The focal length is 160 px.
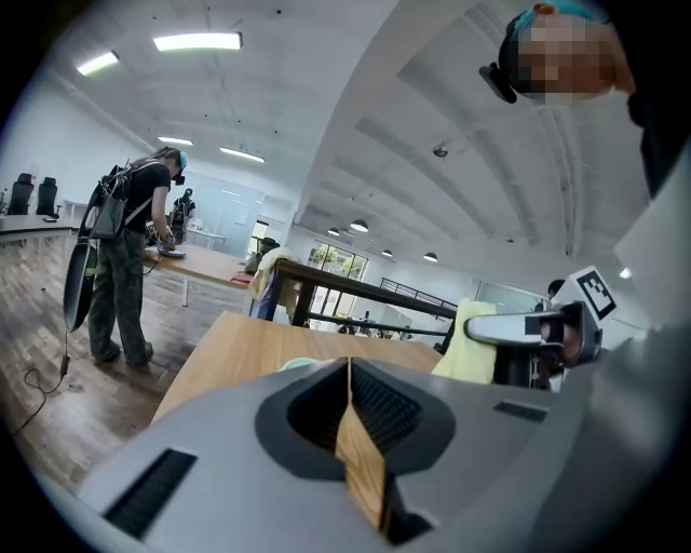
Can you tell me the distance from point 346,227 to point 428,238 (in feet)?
10.937

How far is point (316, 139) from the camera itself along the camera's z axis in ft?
9.917

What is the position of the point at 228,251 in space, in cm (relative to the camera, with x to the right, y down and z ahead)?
(-327.9, -76.9, 392.8)

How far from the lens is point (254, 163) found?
3777 mm

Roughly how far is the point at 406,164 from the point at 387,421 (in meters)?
4.072

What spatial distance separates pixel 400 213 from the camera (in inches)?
197.56

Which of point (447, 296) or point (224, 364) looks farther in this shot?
point (447, 296)

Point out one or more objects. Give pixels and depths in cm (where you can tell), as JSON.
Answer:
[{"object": "person", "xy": [127, 254]}, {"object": "cloth", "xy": [466, 344], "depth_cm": 14.1}]

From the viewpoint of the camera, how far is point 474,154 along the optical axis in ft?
6.472

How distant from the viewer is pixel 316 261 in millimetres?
6276

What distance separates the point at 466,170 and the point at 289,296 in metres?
3.811

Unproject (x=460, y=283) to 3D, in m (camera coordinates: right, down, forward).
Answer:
(4.409, 0.188, 5.543)

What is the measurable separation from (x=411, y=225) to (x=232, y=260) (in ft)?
18.616

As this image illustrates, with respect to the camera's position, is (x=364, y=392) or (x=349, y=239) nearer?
(x=364, y=392)

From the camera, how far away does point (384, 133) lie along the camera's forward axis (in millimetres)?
2391

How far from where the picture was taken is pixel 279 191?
448.9 centimetres

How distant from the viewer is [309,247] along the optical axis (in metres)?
6.262

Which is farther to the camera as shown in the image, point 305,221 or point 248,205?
point 305,221
